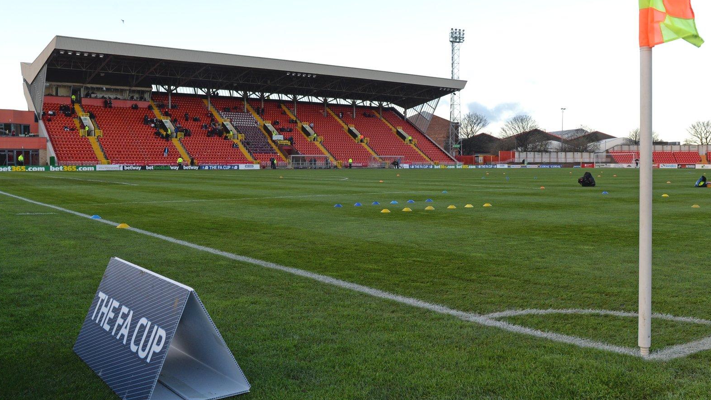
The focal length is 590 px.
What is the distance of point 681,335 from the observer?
375cm

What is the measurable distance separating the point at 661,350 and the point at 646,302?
0.37 metres

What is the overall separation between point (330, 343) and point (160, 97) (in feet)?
196

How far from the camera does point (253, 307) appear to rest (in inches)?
175

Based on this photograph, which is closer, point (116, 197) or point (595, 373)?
point (595, 373)

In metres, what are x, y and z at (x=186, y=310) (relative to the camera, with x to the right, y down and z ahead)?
(-0.82, 0.53, 2.89)

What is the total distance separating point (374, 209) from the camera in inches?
510

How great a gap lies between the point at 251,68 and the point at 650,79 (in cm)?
5206

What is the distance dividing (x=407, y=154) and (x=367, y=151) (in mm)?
4926

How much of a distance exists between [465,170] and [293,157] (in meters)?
15.9

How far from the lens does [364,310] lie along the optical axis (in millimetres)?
4381

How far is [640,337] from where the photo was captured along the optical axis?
338 centimetres

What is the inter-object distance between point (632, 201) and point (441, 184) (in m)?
10.1

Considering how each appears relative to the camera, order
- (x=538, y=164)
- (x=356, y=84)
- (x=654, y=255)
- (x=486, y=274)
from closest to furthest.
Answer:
(x=486, y=274), (x=654, y=255), (x=356, y=84), (x=538, y=164)

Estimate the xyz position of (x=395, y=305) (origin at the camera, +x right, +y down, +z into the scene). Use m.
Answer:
(0.31, 0.80, 4.55)

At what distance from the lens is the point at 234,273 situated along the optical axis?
579 centimetres

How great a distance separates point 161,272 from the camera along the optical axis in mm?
5806

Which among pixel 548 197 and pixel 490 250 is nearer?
pixel 490 250

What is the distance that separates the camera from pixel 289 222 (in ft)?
33.9

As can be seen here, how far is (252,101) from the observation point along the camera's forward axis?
63860mm

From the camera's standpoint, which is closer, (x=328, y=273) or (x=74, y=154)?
(x=328, y=273)

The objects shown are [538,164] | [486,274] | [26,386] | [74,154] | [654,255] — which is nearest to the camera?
[26,386]

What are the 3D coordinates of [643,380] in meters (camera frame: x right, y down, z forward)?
(1.43, 0.89, 2.97)
